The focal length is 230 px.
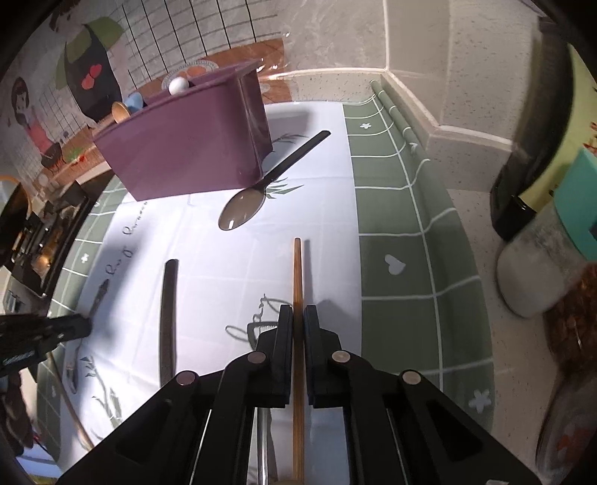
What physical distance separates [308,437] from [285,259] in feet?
0.38

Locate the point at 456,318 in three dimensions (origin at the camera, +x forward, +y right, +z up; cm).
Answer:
(10.6, 9.2, -3.8)

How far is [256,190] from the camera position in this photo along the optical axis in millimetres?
199

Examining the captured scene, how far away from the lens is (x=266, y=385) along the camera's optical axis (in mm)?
67

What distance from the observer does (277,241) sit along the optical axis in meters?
0.17

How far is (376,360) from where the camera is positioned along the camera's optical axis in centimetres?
11.4

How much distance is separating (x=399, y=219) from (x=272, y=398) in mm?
148

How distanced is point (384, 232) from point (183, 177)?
0.19 meters

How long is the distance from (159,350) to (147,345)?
0.048 feet

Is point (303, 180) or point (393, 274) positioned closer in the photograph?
point (393, 274)

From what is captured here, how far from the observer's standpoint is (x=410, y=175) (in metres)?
0.17

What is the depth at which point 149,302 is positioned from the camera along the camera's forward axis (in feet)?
0.52

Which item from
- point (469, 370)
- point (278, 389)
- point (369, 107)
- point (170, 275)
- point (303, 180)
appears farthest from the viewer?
point (369, 107)

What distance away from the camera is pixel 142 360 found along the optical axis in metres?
0.13

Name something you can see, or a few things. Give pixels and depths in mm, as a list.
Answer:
- brown spoon (243,207): 192 mm
- wooden chopstick (297,269): 150 mm

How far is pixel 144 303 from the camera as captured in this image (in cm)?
15.7

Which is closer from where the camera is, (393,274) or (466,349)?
(466,349)

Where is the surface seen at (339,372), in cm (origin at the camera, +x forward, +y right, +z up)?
(7.1, 1.4, -4.1)
